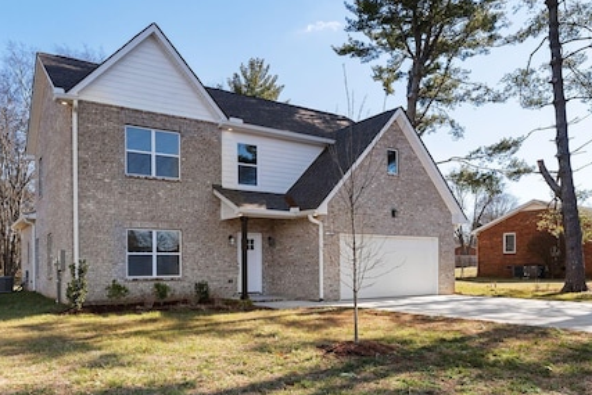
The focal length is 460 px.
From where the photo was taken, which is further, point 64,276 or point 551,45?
point 551,45

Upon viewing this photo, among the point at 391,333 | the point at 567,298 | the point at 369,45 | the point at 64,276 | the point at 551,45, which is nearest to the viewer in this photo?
the point at 391,333

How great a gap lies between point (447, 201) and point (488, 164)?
5.47 metres

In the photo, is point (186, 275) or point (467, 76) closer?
point (186, 275)

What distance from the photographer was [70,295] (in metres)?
10.6

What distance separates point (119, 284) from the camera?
1175 cm

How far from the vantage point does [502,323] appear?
31.6 feet

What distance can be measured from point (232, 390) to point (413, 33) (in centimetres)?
2023

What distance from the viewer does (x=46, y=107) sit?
48.0 ft

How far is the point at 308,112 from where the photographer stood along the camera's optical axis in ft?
62.1

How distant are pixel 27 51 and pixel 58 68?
17595 millimetres

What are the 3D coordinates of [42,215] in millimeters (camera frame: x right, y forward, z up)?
(-9074, 15454, -644)

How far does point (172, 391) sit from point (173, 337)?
3.13 m

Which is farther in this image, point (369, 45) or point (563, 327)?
point (369, 45)

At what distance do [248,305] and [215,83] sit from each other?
2730 cm

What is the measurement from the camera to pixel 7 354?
6.40m

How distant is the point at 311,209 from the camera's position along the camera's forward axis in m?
13.6

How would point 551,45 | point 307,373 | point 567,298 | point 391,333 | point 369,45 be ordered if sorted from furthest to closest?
point 369,45 → point 551,45 → point 567,298 → point 391,333 → point 307,373

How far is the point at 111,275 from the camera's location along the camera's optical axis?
11.7 meters

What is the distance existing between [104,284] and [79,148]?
3.64 metres

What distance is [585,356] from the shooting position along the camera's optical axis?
6.92 meters

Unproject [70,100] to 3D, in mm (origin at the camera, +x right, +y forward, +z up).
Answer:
(-5890, 11376, 2524)

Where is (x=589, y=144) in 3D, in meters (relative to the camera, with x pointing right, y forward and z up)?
(11.41, 19.12, 2.05)
